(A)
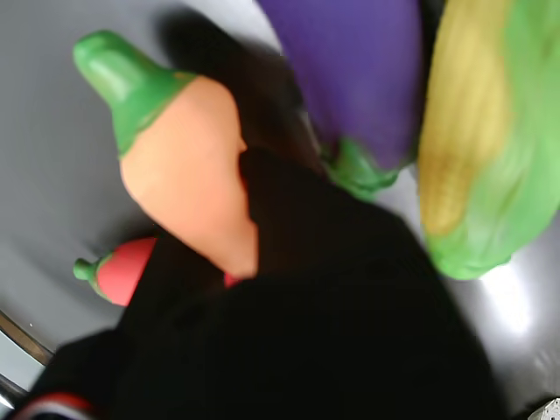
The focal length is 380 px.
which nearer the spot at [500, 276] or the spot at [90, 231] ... the spot at [500, 276]
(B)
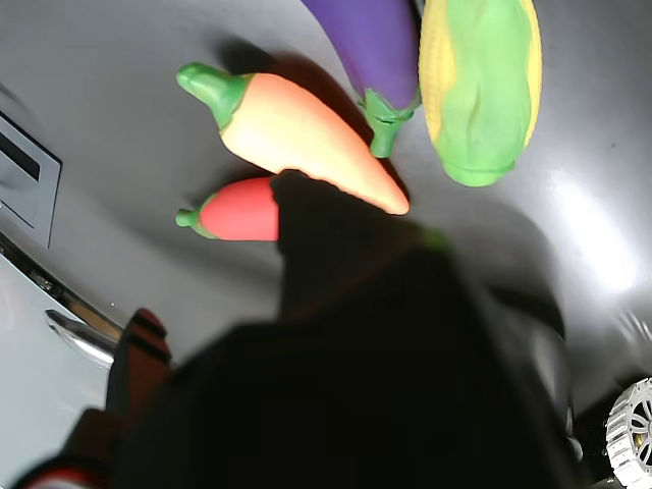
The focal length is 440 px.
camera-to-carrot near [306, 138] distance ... 0.209 m
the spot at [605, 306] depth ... 0.264 m
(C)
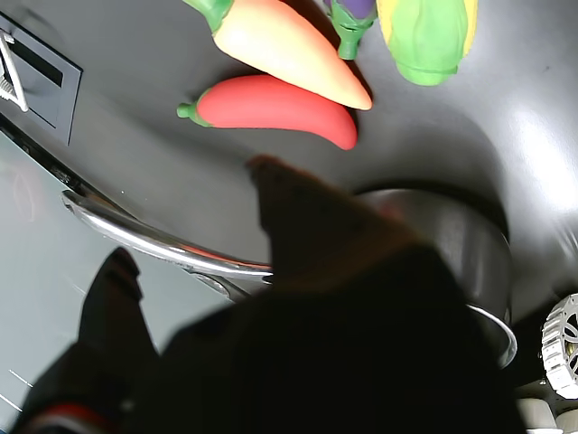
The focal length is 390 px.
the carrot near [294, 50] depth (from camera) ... 0.212 m
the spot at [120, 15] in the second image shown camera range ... 0.213 m
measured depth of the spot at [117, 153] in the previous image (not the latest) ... 0.294 m
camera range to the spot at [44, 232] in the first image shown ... 0.217 m
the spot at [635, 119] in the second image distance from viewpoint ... 0.169 m
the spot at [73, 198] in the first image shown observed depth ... 0.188 m
